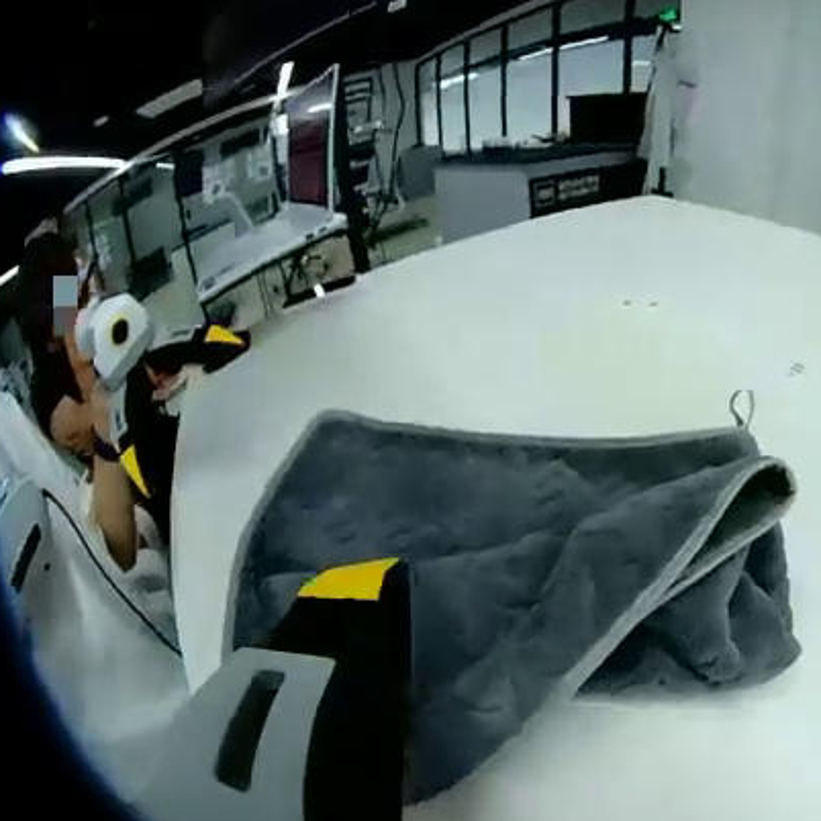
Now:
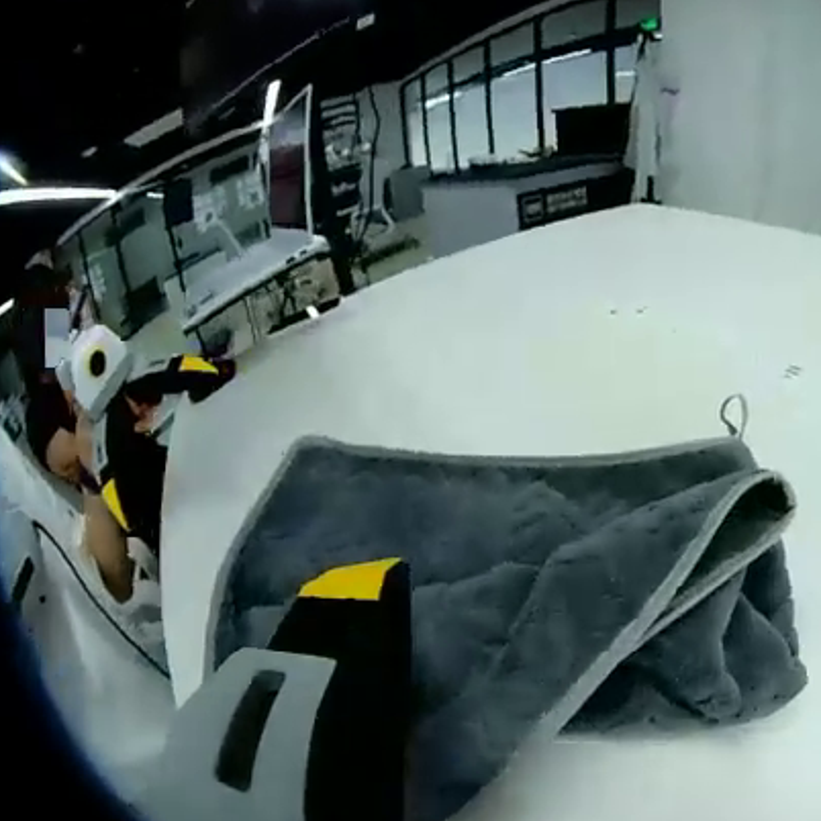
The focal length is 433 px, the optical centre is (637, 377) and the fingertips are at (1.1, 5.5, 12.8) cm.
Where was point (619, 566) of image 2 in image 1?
[637, 538]
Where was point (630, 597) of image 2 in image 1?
[647, 566]
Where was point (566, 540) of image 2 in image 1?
[587, 514]
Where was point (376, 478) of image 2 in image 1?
[400, 453]
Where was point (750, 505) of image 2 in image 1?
[755, 489]
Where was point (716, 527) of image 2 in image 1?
[725, 506]
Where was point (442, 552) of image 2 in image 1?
[464, 525]
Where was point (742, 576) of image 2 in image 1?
[745, 553]
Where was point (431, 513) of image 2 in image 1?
[453, 491]
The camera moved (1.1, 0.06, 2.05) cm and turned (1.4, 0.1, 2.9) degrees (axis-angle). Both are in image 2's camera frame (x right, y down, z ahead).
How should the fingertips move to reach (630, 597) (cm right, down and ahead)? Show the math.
Match in image 1: (647, 566)
Lens distortion: too large to triangulate
Depth by eye ≈ 14.5 cm
Right of the camera ≈ -0.3 cm
Down from the camera ≈ 8.1 cm
Offset = (right, down, depth) - fingertips = (-0.3, 8.1, 14.5) - (1.1, 5.5, 12.8) = (-1.4, 2.6, 1.7) cm
Between the fingers? no
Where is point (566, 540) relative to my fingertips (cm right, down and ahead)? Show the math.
Match in image 1: (587, 514)
Lens distortion: too large to triangulate
Depth by eye ≈ 23.1 cm
Right of the camera ≈ -4.0 cm
Down from the camera ≈ 9.2 cm
Offset = (right, down, depth) - fingertips = (-4.0, 9.2, 23.1) - (1.1, 5.5, 12.8) = (-5.1, 3.7, 10.3) cm
Between the fingers? no
